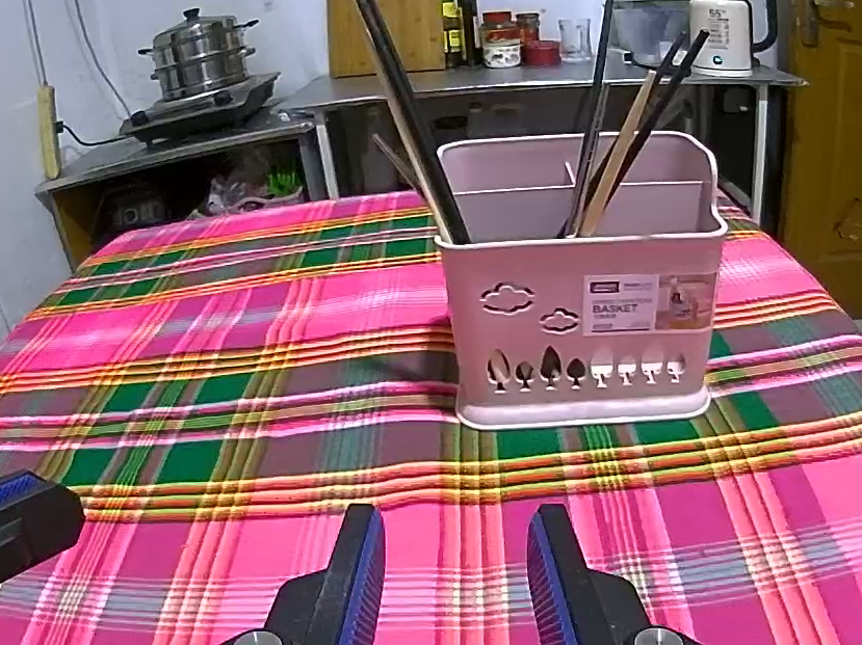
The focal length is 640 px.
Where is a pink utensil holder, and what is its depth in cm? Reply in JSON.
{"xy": [590, 327], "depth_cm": 32.7}
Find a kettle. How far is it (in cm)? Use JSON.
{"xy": [723, 12], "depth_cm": 114.6}
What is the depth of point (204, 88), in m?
1.375
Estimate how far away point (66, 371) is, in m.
0.474
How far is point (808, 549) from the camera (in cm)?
25.8
